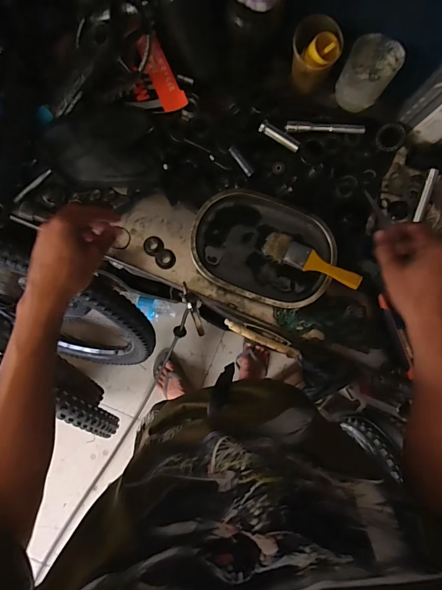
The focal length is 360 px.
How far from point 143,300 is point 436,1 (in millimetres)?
1130

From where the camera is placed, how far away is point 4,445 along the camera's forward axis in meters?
0.357

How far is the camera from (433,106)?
50.2 centimetres

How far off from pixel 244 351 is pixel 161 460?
3.326ft

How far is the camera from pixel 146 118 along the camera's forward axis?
569 millimetres

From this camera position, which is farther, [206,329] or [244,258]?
[206,329]

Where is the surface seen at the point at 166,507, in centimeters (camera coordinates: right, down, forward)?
(-4.3, 16.7, 28.5)

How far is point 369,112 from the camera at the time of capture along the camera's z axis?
0.603 m

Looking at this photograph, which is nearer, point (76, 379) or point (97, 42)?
point (97, 42)

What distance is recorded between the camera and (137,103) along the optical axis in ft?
1.838

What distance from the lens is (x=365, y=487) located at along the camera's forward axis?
0.988 feet

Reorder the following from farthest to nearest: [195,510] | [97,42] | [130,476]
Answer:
[97,42], [130,476], [195,510]

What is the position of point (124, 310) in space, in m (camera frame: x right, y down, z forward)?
(-0.239, 0.038, 0.896)

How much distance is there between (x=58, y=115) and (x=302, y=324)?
0.478 m

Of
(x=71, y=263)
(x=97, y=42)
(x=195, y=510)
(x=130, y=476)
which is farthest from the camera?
(x=97, y=42)

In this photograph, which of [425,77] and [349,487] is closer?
[349,487]

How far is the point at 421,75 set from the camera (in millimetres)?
528

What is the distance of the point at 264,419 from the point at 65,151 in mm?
478

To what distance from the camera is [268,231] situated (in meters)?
0.561

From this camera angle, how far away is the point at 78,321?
1293 mm

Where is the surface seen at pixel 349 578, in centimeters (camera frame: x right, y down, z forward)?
(7.0, 15.4, 19.6)

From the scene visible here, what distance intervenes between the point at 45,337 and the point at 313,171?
1.494ft

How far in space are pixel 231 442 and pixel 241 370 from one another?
1.026m
